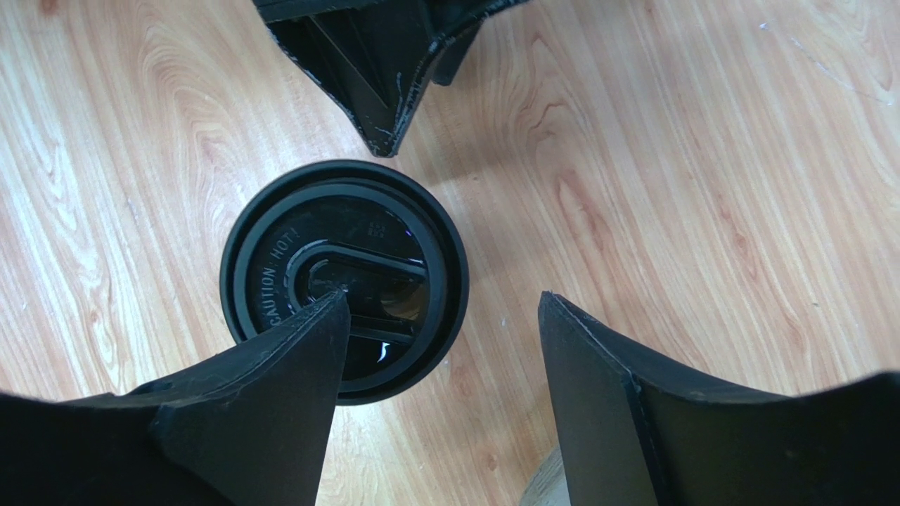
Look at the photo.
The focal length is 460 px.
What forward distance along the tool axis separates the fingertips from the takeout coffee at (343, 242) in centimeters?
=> 1.5 cm
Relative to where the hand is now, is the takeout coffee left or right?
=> Left
